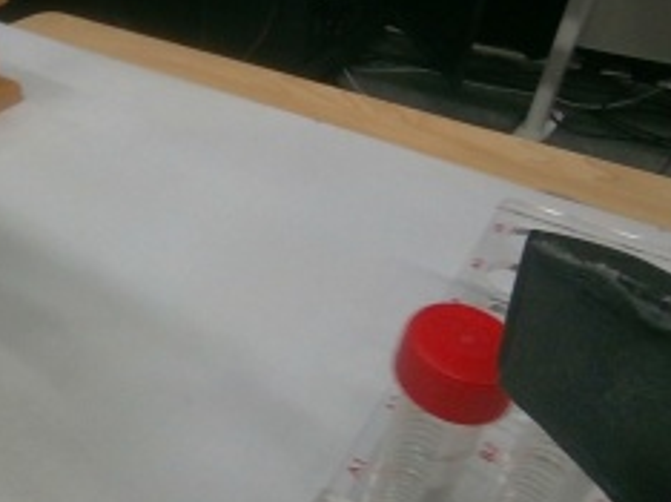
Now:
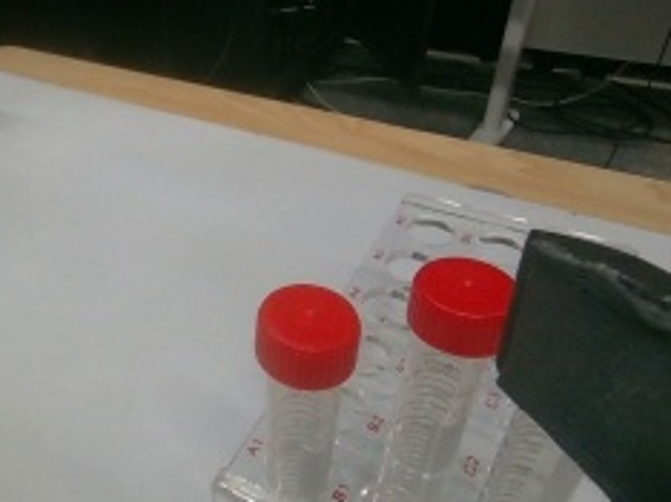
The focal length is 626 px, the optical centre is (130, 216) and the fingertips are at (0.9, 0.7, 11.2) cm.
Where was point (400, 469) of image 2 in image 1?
out of view
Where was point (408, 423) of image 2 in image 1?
[535, 457]
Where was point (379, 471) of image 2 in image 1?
out of view
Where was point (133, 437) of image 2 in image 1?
[193, 434]
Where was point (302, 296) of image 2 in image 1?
[457, 320]
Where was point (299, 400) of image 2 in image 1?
[421, 424]
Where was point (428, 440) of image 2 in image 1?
[554, 477]
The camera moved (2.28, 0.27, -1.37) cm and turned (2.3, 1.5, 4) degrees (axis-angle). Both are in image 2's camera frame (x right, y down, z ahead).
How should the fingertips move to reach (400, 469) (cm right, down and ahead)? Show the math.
In image 1: out of view, so can't triangulate
Depth by eye ≈ 15.7 cm
Right of the camera = (x - centre x) · depth / focal length = (400 - 130) · 15.7 / 626 = 6.8 cm
Down from the camera = (y - centre y) · depth / focal length = (469 - 216) · 15.7 / 626 = 6.3 cm
Offset = (right, down, depth) - fingertips = (6.8, 6.3, 15.7) - (0.9, 0.7, 11.2) = (5.9, 5.6, 4.5) cm
Would the fingertips close on that exact spot? no
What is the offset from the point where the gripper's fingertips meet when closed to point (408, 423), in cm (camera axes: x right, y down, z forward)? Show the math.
In image 1: (535, 457)
Lens distortion: small
With the camera's turn undone = (535, 457) rotated by (-2.3, -1.5, -4) degrees = (535, 453)
Parallax in x = 535 - 408 = 127 px
Pixels from centre = 535 - 130 = 405 px
Depth = (focal length · move right - pixels from centre · move ahead) / parallax = (626 · 2.28 - 405 · (-1.37)) / 127 = (1427.28 - (-554.85)) / 127 = 1982.13 / 127 = 15.6 cm
Right of the camera = (x - centre x) · depth / focal length = (408 - 130) · 15.6 / 626 = 6.9 cm
Down from the camera = (y - centre y) · depth / focal length = (423 - 216) · 15.6 / 626 = 5.2 cm
Offset = (right, down, depth) - fingertips = (6.9, 5.2, 15.6) - (0.9, 0.7, 11.2) = (6.0, 4.5, 4.4) cm
Would the fingertips close on that exact spot? no
